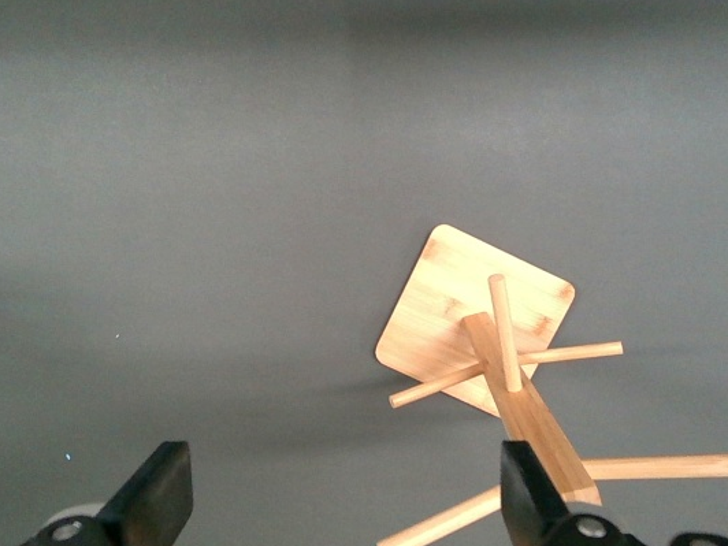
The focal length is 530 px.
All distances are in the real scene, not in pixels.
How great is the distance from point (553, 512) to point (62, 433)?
64.6 centimetres

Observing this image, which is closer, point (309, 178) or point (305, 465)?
point (309, 178)

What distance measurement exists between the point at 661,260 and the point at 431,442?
0.310 meters

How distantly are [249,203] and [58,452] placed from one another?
1.219ft

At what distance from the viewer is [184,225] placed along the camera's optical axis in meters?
0.570

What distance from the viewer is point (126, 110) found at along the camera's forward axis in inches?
21.98

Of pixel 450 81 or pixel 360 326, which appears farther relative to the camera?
pixel 360 326

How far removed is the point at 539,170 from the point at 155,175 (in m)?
0.403

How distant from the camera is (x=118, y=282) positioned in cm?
58.4

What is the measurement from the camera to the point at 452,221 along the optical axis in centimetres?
55.0

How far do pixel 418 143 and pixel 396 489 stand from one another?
38.1cm

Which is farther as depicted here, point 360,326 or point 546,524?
point 360,326

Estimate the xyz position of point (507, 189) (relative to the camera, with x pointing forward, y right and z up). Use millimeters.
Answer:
(543, 147, 86)

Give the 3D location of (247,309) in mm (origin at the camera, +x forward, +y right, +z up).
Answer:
(578, -127, -40)

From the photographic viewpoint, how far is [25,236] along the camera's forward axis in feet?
1.915

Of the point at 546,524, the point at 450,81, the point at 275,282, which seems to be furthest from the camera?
the point at 275,282

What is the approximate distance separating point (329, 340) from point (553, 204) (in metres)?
0.275

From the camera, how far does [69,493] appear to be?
2.040 feet

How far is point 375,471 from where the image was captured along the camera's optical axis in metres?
0.593

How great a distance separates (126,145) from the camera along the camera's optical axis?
563 millimetres

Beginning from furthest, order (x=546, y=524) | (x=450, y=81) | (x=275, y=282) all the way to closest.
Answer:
1. (x=275, y=282)
2. (x=450, y=81)
3. (x=546, y=524)

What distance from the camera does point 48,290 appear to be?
590mm

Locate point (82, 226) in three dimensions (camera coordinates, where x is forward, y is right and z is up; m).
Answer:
(0.578, -0.307, 0.051)
